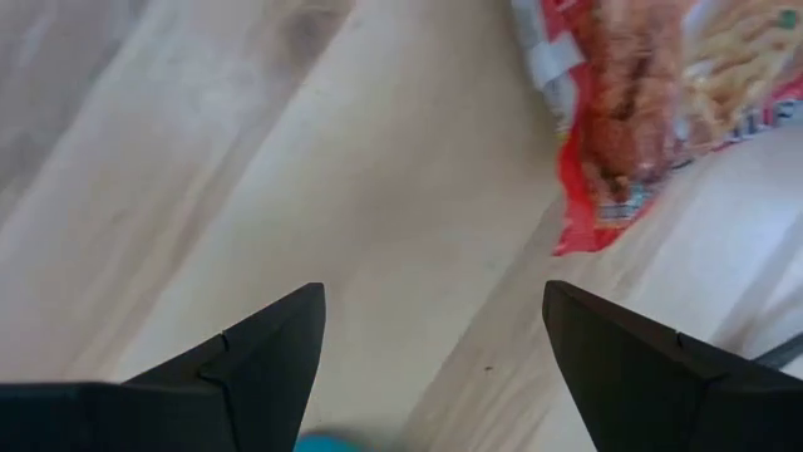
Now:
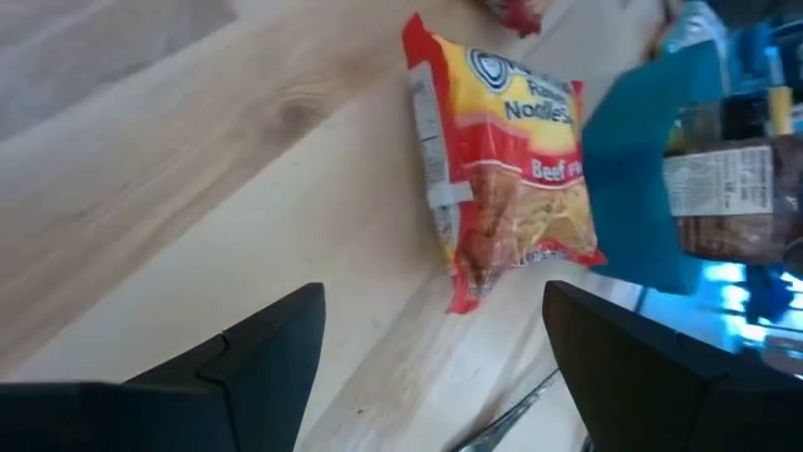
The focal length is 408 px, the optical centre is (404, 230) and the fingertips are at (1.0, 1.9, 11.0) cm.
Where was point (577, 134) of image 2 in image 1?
out of view
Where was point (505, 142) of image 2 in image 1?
out of view
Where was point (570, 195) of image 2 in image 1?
out of view
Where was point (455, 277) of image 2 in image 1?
[567, 199]
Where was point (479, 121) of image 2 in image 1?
out of view
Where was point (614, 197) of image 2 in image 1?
out of view
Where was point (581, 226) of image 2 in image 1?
out of view
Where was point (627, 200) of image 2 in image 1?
out of view
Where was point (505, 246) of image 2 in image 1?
[668, 125]
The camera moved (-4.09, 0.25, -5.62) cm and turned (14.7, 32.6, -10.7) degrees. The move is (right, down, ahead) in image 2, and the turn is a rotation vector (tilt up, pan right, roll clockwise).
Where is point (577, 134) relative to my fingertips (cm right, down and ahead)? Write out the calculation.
In image 1: out of view, so can't triangulate
Depth by eye ≈ 21.3 cm
Right of the camera = (x − centre x) × depth / focal length = (577 − 404) × 21.3 / 408 = 9.0 cm
Down from the camera = (y − centre y) × depth / focal length = (134 − 230) × 21.3 / 408 = -5.0 cm
Offset = (right, down, depth) − fingertips = (9.0, -5.0, 21.3) − (1.0, 1.9, 11.0) = (8.0, -6.9, 10.3) cm
Would closing now pinch that exact spot? no
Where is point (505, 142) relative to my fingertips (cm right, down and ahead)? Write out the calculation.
In image 1: out of view, so can't triangulate
Depth by eye ≈ 17.0 cm
Right of the camera = (x − centre x) × depth / focal length = (505 − 404) × 17.0 / 408 = 4.2 cm
Down from the camera = (y − centre y) × depth / focal length = (142 − 230) × 17.0 / 408 = -3.7 cm
Offset = (right, down, depth) − fingertips = (4.2, -3.7, 17.0) − (1.0, 1.9, 11.0) = (3.2, -5.6, 6.0) cm
Would closing now pinch that exact spot? no
